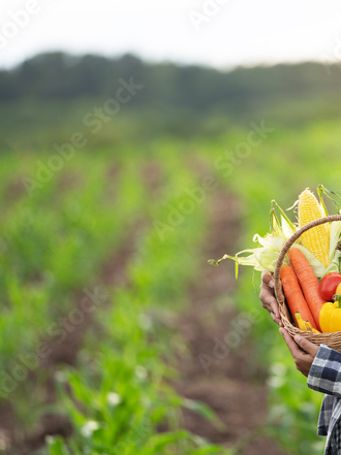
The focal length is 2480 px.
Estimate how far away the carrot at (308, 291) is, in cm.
454.4
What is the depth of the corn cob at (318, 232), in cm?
461.6
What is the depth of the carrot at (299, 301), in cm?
453.9
